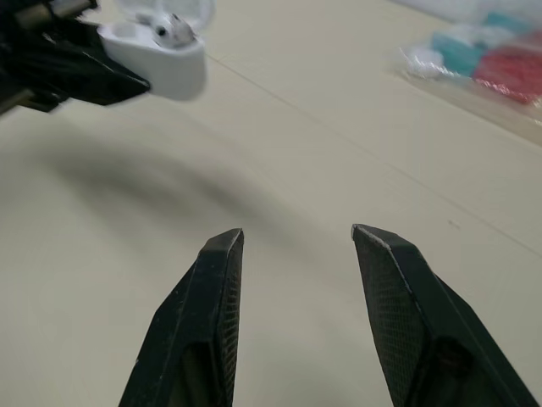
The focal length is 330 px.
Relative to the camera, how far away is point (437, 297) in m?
0.062

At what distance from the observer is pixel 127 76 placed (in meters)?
0.165

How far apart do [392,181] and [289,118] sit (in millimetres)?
126

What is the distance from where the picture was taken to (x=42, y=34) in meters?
0.172

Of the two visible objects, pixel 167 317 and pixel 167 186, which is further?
pixel 167 186

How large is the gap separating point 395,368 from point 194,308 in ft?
0.143

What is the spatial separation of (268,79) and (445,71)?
22.9 cm

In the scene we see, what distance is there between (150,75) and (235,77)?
0.237 metres

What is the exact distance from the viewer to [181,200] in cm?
26.5

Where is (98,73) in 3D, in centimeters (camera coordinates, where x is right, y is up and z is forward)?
(-8.8, 6.7, 16.6)

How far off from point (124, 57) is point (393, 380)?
176 mm

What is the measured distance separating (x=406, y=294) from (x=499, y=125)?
0.402 metres

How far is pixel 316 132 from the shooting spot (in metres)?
0.341

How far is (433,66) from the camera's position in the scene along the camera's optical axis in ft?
1.379

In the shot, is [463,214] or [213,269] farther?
[463,214]

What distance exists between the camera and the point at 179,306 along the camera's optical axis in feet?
0.210

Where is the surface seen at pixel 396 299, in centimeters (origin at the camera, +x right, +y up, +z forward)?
(2.6, -2.0, 6.8)

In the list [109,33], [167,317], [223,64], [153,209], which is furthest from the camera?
[223,64]

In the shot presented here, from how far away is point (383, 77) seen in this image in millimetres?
412

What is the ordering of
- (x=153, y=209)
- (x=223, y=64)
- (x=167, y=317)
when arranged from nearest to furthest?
(x=167, y=317) < (x=153, y=209) < (x=223, y=64)

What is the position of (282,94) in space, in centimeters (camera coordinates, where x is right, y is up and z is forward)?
(1.1, 12.5, 37.5)

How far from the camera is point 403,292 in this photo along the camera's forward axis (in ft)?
0.214

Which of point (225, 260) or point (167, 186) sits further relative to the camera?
point (167, 186)
